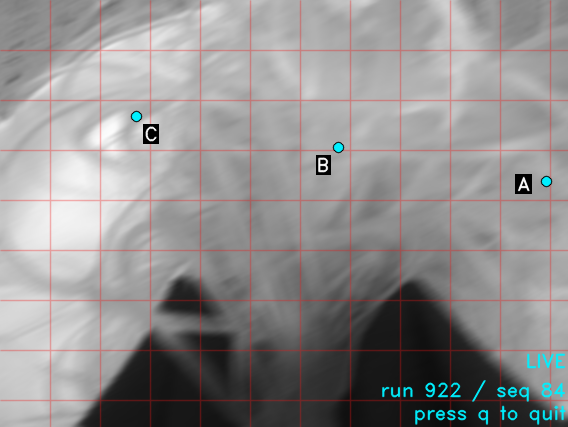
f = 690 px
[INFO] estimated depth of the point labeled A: 0.124 m
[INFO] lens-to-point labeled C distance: 0.153 m
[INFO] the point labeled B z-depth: 0.111 m
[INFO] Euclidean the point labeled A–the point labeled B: 0.041 m
